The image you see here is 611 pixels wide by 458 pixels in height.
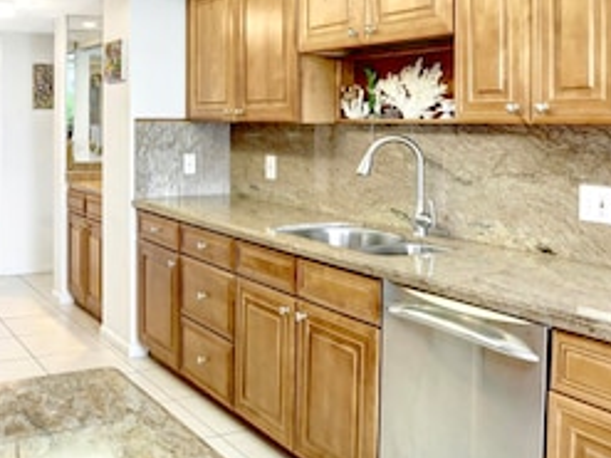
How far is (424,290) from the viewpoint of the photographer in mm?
2486

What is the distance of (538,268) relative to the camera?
2.66 meters

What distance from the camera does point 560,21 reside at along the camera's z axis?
2.44 meters

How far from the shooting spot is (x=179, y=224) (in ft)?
12.9

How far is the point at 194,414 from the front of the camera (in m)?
3.75

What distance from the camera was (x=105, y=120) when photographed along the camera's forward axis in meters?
4.62

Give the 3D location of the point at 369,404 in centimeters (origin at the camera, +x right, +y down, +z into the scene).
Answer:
(20, 59, 279)

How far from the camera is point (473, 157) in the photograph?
124 inches

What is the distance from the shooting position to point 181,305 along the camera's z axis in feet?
13.1

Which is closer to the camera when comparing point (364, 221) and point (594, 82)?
point (594, 82)

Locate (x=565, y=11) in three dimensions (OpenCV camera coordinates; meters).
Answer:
(0.79, -0.68, 2.42)

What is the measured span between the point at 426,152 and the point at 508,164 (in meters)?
0.42

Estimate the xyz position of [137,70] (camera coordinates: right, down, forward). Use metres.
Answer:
(-0.98, -0.93, 4.27)

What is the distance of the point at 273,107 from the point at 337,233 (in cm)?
68

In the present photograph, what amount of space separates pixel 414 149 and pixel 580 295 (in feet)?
3.90

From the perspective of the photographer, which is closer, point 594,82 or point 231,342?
point 594,82

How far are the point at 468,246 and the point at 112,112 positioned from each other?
2401mm

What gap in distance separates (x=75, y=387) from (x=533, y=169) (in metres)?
2.07

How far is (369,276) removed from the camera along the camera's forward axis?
8.86 ft

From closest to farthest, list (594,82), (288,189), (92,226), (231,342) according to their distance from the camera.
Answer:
(594,82) < (231,342) < (288,189) < (92,226)

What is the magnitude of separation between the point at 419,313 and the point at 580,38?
967mm

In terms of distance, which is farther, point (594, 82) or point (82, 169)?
point (82, 169)

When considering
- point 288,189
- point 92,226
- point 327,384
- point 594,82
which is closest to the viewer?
point 594,82
